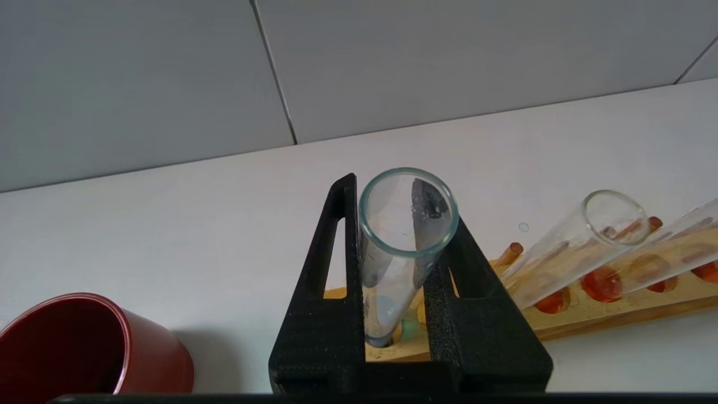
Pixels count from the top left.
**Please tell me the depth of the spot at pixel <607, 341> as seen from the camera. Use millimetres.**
259 mm

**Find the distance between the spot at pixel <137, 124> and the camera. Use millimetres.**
312 mm

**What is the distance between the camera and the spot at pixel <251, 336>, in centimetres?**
27.4 cm

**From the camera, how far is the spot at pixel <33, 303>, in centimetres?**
29.8 cm

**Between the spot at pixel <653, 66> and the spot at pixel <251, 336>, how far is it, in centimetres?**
44.8 cm

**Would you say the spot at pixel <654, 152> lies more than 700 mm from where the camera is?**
nope

